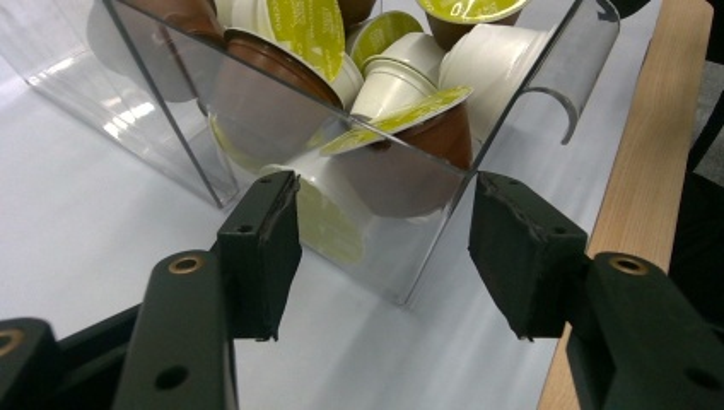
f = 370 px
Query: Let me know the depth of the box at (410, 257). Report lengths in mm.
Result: Looks like 125 mm.
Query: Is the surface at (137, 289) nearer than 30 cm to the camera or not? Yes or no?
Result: Yes.
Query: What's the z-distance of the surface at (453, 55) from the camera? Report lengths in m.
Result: Its depth is about 0.140 m.
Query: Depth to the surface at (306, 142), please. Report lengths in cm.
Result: It's 11.0 cm away.
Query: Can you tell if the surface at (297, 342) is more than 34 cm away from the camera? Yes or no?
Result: No.
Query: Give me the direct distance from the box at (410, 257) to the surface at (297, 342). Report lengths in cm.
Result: Around 6.5 cm, point to point.
